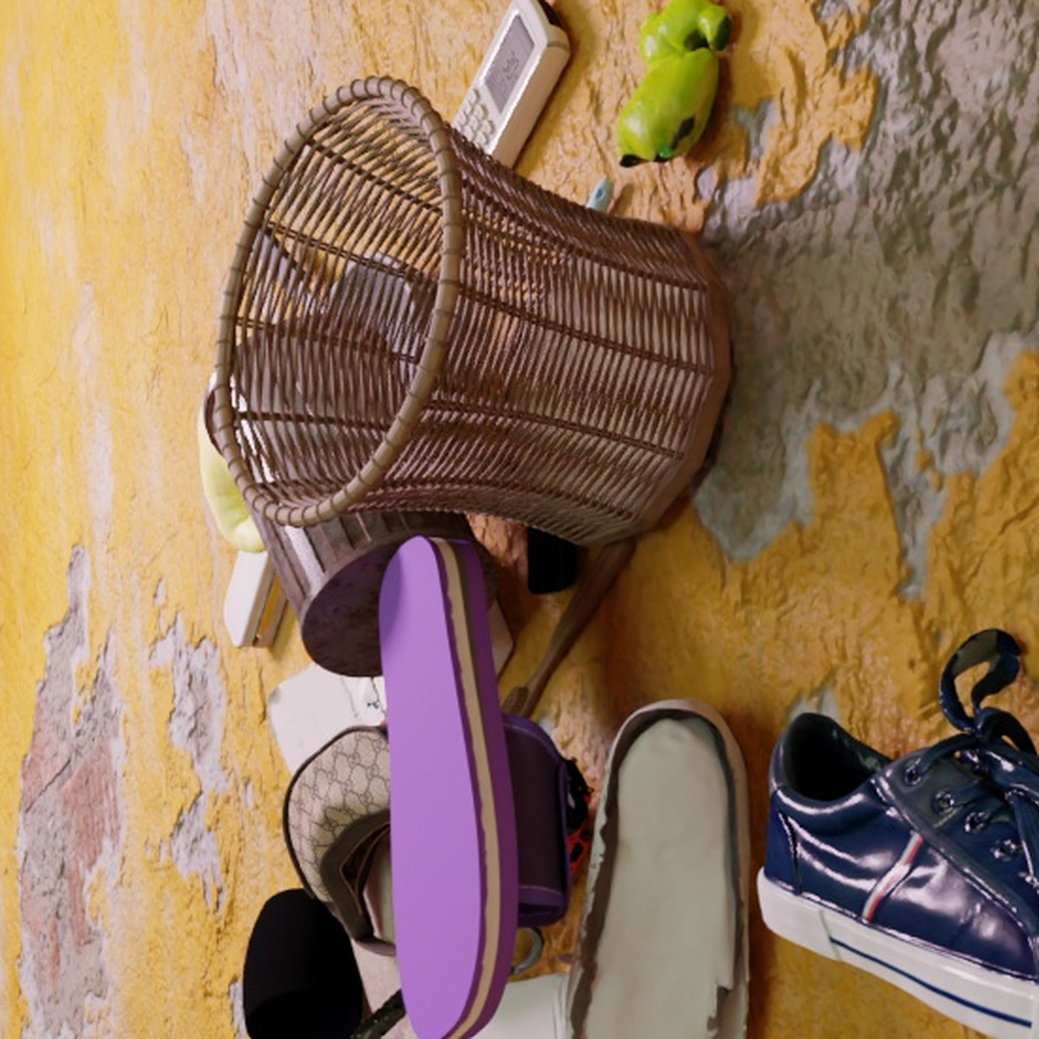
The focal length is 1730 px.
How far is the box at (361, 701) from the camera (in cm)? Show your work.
Edge pixels: (271, 733), (504, 618)
Real size across the view ≈ 17.3 cm
Size in the image = √((504 − 271)² + (733 − 618)²) = 260 px
Distance from the camera = focal length × real size / size in the image = 1730 × 17.3 / 260 = 115.1 cm
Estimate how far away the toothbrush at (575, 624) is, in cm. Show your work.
Edge pixels: (615, 542), (514, 714)
Real size across the view ≈ 11.9 cm
Size in the image = √((615 − 514)² + (714 − 542)²) = 199 px
Distance from the camera = focal length × real size / size in the image = 1730 × 11.9 / 199 = 103.5 cm
